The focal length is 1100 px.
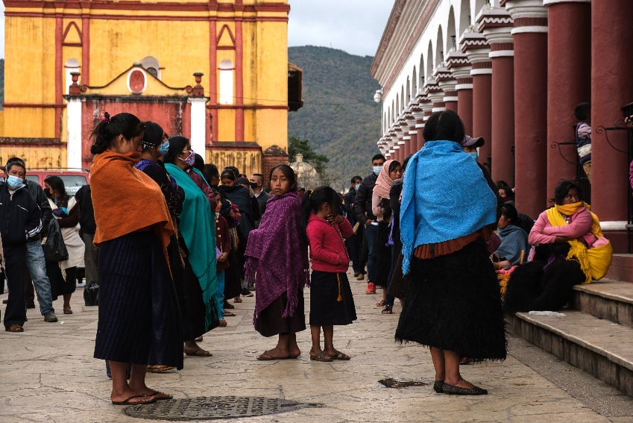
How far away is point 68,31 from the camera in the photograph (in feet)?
155

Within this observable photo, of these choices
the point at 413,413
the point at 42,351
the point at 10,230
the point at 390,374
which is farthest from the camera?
the point at 10,230

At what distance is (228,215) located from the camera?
12.4 meters

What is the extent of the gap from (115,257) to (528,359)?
11.4ft

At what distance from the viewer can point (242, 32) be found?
47.4m

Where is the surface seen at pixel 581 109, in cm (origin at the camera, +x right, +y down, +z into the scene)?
(304, -117, 1267)

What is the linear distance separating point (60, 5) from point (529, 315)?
133ft

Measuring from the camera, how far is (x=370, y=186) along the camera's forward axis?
571 inches

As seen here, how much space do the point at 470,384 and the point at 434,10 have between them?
951 inches

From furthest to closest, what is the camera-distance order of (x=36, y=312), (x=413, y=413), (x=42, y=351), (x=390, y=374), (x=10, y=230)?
(x=36, y=312) > (x=10, y=230) > (x=42, y=351) > (x=390, y=374) > (x=413, y=413)

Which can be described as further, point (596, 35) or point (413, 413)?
point (596, 35)

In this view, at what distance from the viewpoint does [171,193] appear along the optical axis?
7.82 m

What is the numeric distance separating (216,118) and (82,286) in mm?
29476

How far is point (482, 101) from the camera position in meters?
21.6

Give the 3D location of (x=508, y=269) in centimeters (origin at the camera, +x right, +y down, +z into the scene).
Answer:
(198, 60, 1141)

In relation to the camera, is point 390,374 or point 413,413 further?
point 390,374

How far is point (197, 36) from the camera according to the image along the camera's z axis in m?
47.4

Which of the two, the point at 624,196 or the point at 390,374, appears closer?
the point at 390,374

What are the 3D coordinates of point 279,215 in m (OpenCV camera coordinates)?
(-0.30, 0.03, 8.75)

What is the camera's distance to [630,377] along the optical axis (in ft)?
21.5

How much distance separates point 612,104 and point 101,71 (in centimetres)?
3842

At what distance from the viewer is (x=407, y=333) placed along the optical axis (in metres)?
6.93

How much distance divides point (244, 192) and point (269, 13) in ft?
111
